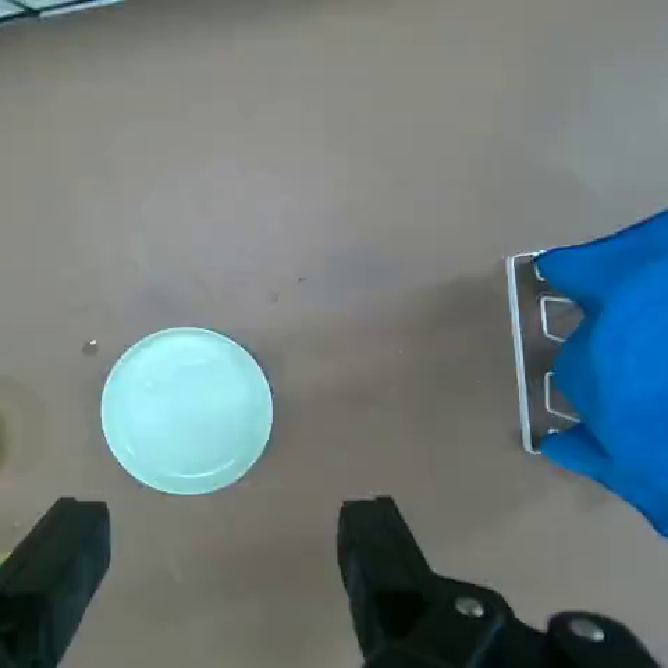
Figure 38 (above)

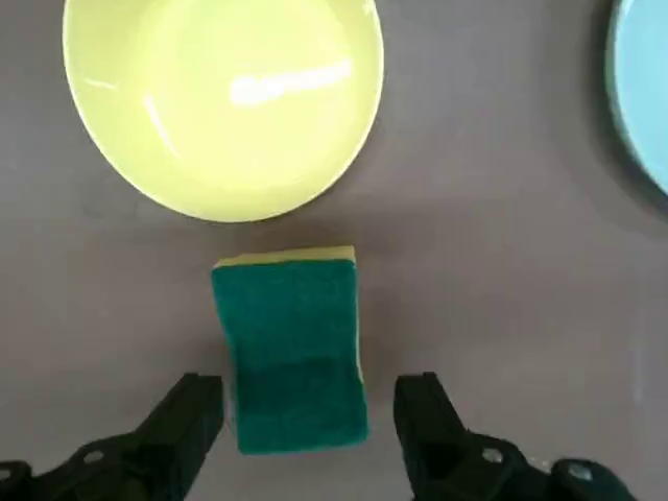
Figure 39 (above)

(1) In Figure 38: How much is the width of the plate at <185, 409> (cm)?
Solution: 19cm
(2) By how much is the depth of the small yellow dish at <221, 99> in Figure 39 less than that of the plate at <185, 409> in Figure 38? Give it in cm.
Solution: 41cm
